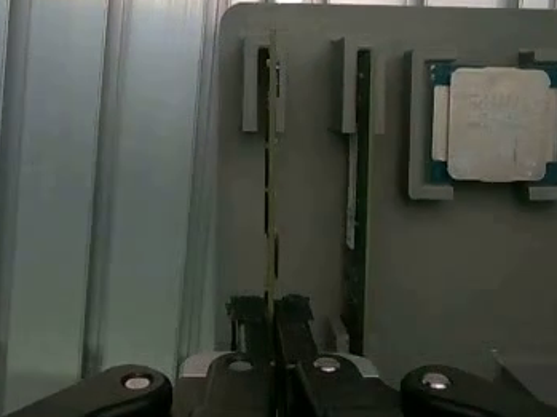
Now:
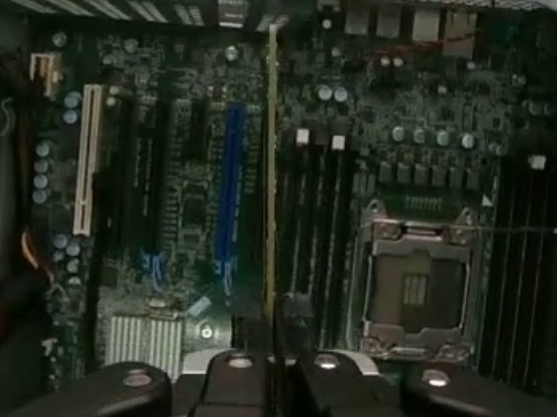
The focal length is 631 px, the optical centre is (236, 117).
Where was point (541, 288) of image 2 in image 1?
out of view
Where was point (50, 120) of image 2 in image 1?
out of view
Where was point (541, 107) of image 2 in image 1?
out of view
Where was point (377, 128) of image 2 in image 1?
out of view
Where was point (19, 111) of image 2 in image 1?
out of view
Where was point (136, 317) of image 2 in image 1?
out of view
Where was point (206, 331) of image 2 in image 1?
out of view
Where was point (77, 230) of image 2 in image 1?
out of view
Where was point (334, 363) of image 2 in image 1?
on the gripper
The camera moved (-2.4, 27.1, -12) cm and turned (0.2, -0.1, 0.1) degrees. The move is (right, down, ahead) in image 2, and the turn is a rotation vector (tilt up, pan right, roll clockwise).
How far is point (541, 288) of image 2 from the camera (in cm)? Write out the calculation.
Match in image 1: out of view, so can't triangulate
Depth ≈ 37.6 cm
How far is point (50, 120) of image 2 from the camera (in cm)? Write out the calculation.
Match in image 1: out of view, so can't triangulate
Depth ≈ 36.9 cm
